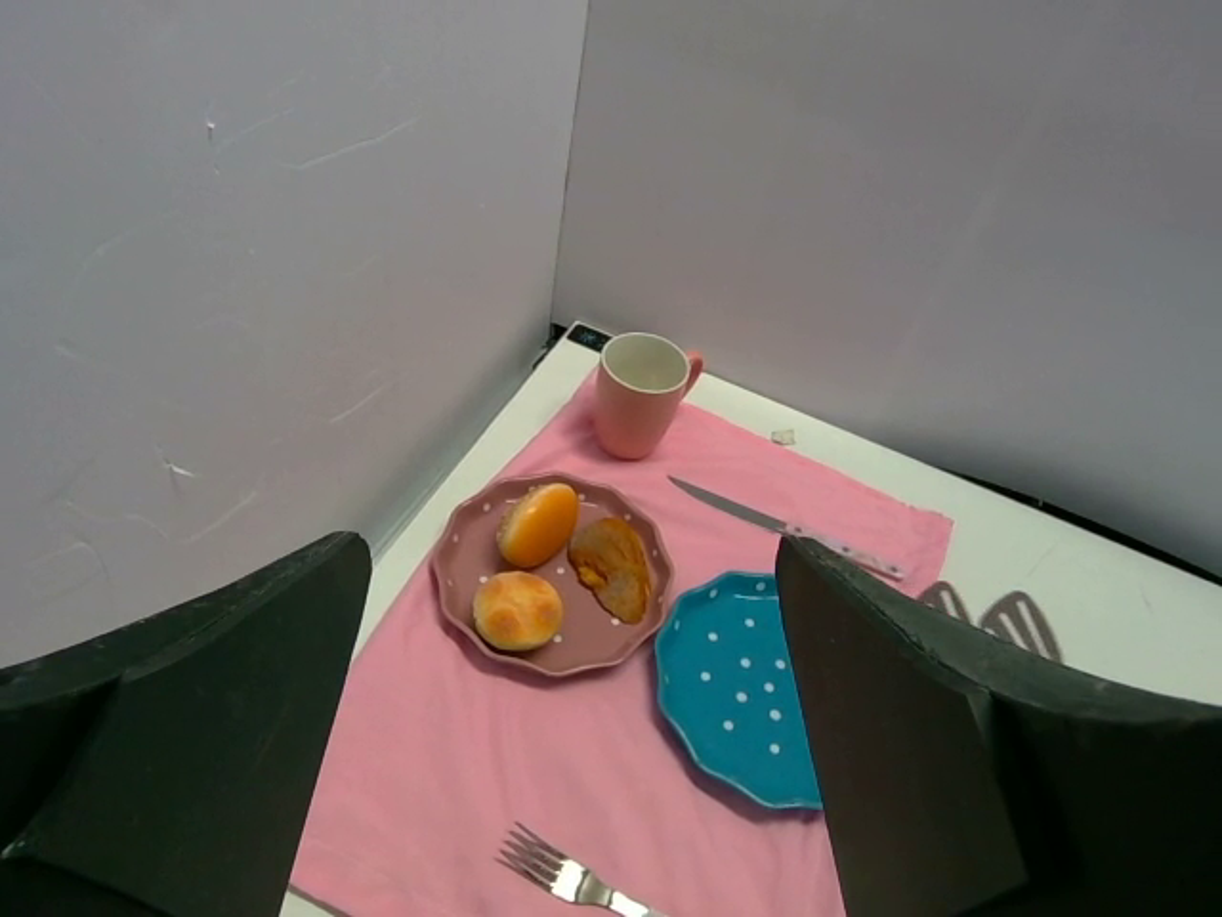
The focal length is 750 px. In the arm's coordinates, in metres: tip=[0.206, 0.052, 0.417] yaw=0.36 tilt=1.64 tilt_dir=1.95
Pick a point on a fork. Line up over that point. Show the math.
Fork: pixel (527, 854)
Where the gripper would land: below the image
Gap right in the image: about 0.036 m
Gap up in the image: about 0.059 m
Image right, in the arm's axes = (cos(yaw), sin(yaw)) = (cos(0.36), sin(0.36)) = (0.936, 0.352)
Image up, in the arm's axes = (-sin(yaw), cos(yaw)) = (-0.352, 0.936)
Move = gap right * image right + gap up * image up = 0.036 * (0.936, 0.352) + 0.059 * (-0.352, 0.936) = (0.013, 0.068) m
New position = tip + move = (0.206, 0.052) + (0.013, 0.068) = (0.219, 0.120) m
Distance to move = sqrt(0.013^2 + 0.068^2) = 0.069 m
Already lined up (within 0.02 m)? 0.069 >= 0.02, so no
